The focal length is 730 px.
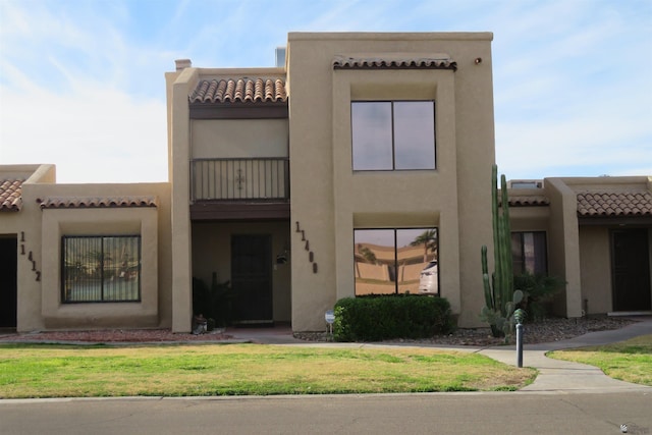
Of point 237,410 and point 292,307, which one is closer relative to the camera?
point 237,410

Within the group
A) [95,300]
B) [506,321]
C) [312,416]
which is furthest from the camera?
[95,300]

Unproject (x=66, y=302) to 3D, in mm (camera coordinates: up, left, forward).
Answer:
(-2172, 6661, 18859)

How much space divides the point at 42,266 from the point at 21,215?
153cm

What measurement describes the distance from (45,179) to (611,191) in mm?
16292

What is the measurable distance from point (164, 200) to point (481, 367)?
1061 cm

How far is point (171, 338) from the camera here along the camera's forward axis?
1695 centimetres

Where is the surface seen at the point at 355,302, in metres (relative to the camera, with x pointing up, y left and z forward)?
(-1.91, -0.66, 16.56)

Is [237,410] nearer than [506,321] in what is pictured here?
Yes

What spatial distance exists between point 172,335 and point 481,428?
10970 mm

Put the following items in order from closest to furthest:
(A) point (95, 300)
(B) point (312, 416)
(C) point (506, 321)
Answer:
1. (B) point (312, 416)
2. (C) point (506, 321)
3. (A) point (95, 300)

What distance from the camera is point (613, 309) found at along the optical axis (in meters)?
21.3

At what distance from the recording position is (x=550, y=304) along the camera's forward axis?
20906 mm

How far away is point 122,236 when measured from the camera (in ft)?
62.9

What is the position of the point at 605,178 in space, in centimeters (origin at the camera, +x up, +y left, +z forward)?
(115, -827, 2172)

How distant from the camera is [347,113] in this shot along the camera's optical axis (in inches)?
708

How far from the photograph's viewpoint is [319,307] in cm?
1798

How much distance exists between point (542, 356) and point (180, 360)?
21.7 feet

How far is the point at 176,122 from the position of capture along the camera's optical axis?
18.2m

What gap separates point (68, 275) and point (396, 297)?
28.1 ft

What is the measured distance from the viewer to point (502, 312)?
16.1m

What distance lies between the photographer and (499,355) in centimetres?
1388

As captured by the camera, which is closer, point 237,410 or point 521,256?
point 237,410
